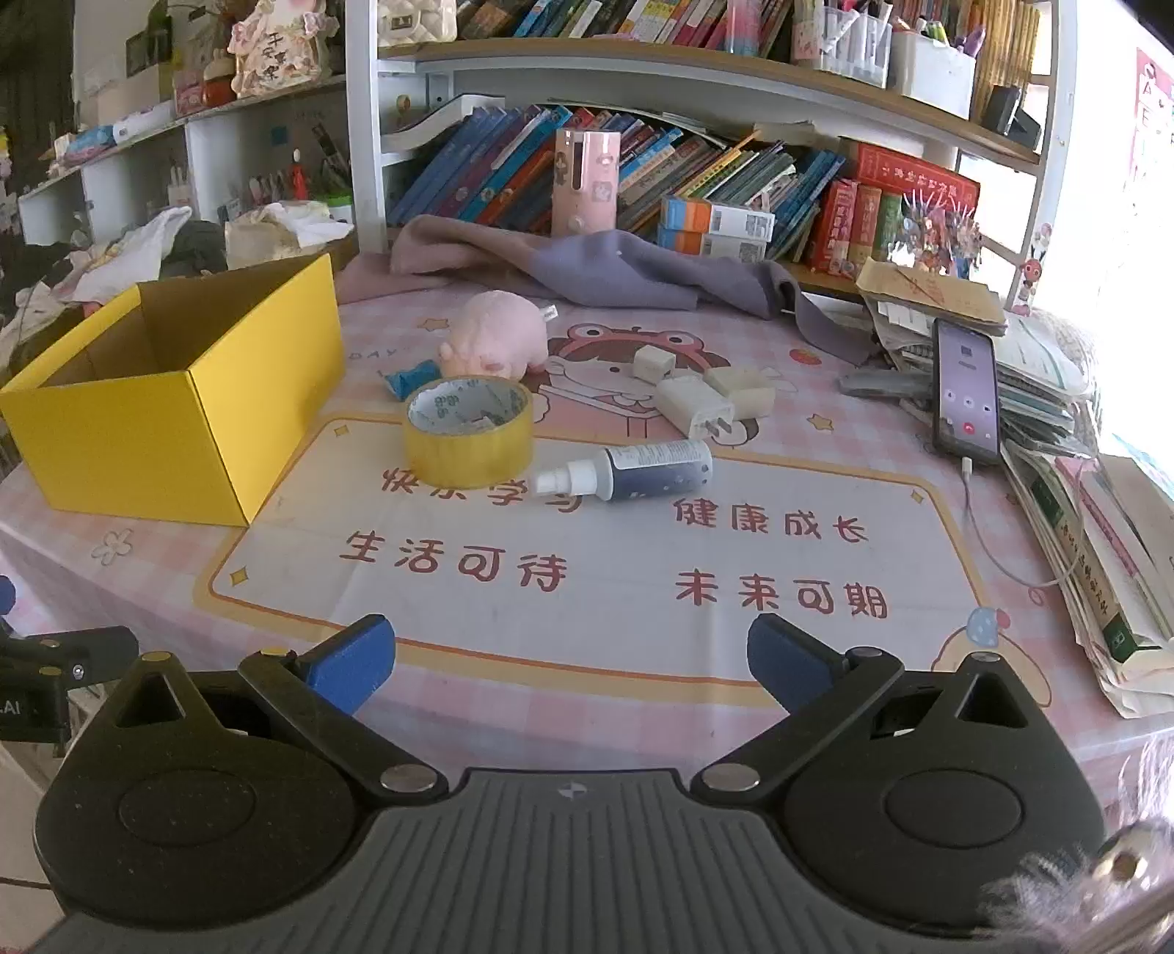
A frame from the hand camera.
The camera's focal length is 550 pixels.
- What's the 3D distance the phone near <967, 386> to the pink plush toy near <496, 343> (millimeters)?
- 439mm
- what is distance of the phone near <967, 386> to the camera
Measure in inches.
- 16.5in
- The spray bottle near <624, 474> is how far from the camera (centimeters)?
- 33.5cm
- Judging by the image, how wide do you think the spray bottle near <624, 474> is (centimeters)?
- 3.4cm
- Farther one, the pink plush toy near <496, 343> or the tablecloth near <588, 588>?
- The pink plush toy
